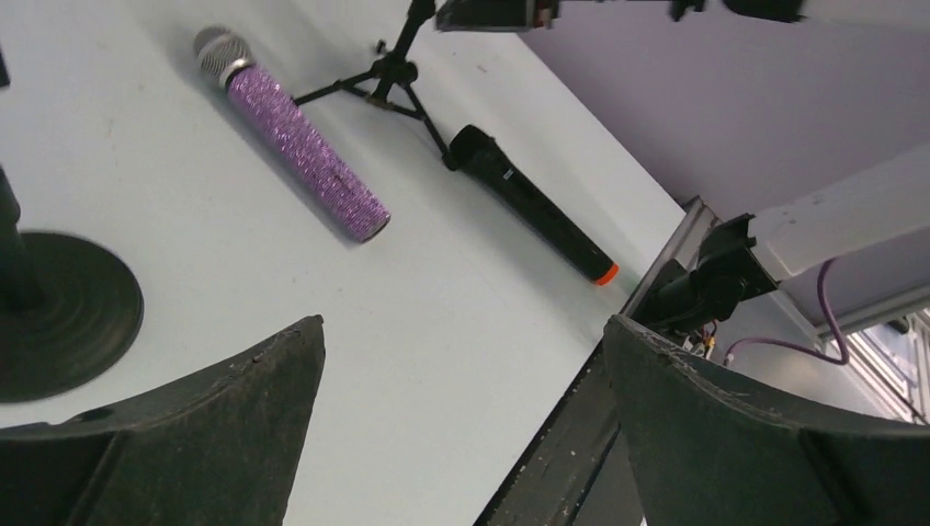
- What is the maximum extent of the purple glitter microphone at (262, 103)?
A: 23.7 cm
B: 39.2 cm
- A
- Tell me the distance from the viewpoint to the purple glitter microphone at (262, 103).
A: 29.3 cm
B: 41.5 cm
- B
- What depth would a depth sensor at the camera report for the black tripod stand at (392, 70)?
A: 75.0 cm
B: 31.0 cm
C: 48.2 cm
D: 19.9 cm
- C
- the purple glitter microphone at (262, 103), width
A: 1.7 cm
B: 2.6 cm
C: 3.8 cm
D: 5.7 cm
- C
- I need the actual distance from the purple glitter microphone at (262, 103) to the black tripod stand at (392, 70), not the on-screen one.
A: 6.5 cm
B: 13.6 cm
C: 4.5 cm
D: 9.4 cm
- B
